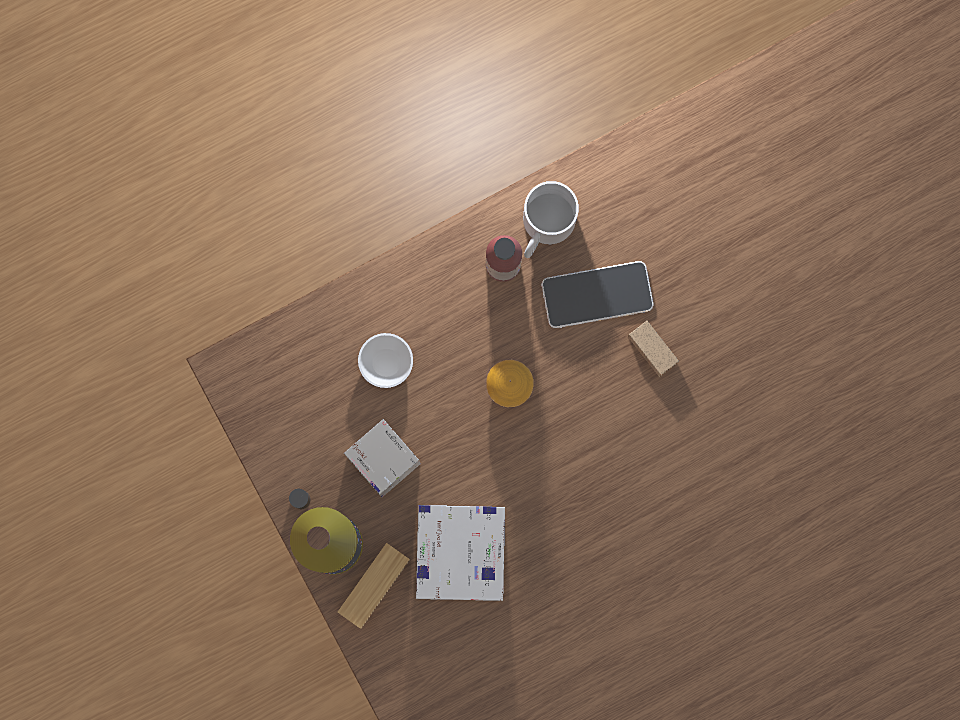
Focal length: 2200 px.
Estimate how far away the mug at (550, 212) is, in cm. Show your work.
Actual size: about 9.3 cm
Opposite edges: (549, 181), (551, 243)
Size in pixels = sqrt((551 - 549)^2 + (243 - 181)^2) = 62 px
Distance from the camera = focal length * actual size / size in pixels = 2200 * 9.3 / 62 = 330.0 cm
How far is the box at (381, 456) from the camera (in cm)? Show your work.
Actual size: about 8.3 cm
Opposite edges: (363, 436), (401, 479)
Size in pixels = sqrt((401 - 363)^2 + (479 - 436)^2) = 57 px
Distance from the camera = focal length * actual size / size in pixels = 2200 * 8.3 / 57 = 320.4 cm
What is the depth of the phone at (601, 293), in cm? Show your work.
Actual size: about 15.6 cm
Opposite edges: (545, 303), (649, 285)
Size in pixels = sqrt((649 - 545)^2 + (303 - 285)^2) = 106 px
Distance from the camera = focal length * actual size / size in pixels = 2200 * 15.6 / 106 = 323.8 cm
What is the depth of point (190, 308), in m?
3.870
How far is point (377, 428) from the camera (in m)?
3.159
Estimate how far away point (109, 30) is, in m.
3.925
